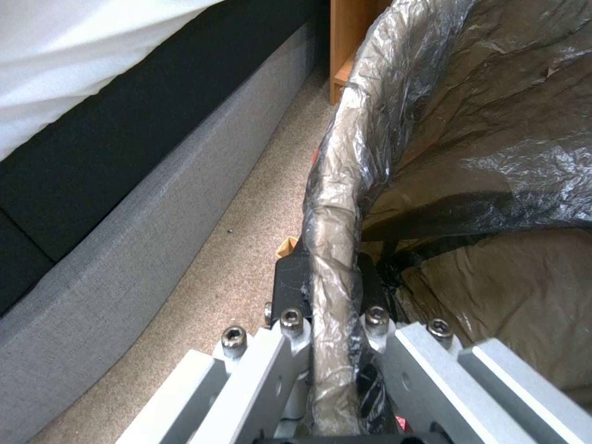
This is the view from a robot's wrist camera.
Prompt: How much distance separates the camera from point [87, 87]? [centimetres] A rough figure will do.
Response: 30

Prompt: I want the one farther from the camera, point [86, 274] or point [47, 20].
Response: point [86, 274]

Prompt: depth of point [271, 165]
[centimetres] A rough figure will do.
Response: 67

